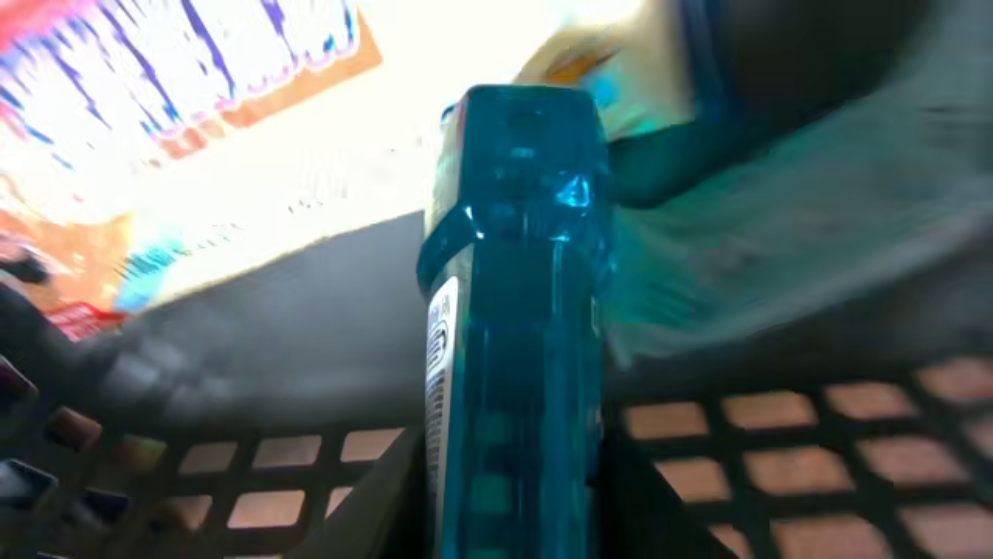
how much the gripper must go left-right, up-down and front-back for touching the bottle located at (515, 250)? Measure in inches.
0.1 in right; 1.6 in up; 0.1 in forward.
